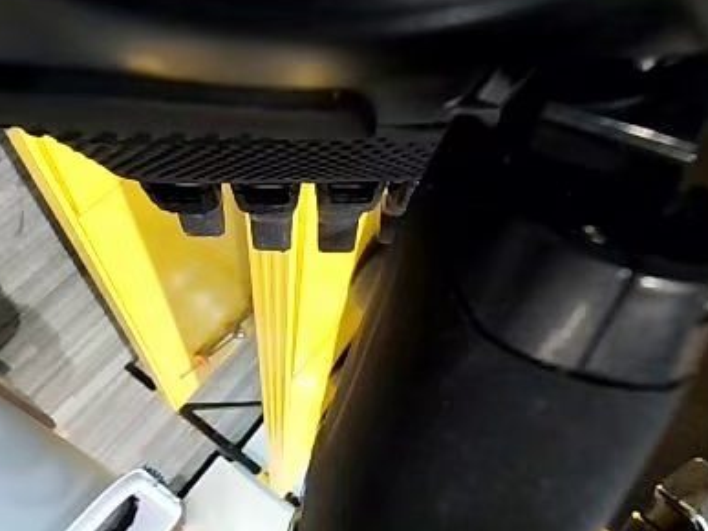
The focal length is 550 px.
What's the range from the camera to the surface at (163,46)?
(A) 0.05 m (B) 0.10 m (C) 0.21 m
(A) 0.05 m
Could you estimate how far the surface at (97,378) is from the camera?
(A) 1.37 m (B) 0.68 m
(A) 1.37 m
Looking at this photo, what's the depth of the surface at (319,467)?
(A) 0.05 m (B) 0.13 m (C) 0.08 m (D) 0.22 m
(C) 0.08 m
Which is at a greater distance from the camera, the surface at (278,220) or the surface at (399,348)?
(A) the surface at (278,220) (B) the surface at (399,348)
(A) the surface at (278,220)
Compute the depth of the surface at (258,134) in camera coordinates.
(A) 0.06 m (B) 0.09 m
(A) 0.06 m
How far back from the lens is the surface at (407,370)?
(A) 0.24 m (B) 0.06 m (C) 0.12 m
(B) 0.06 m
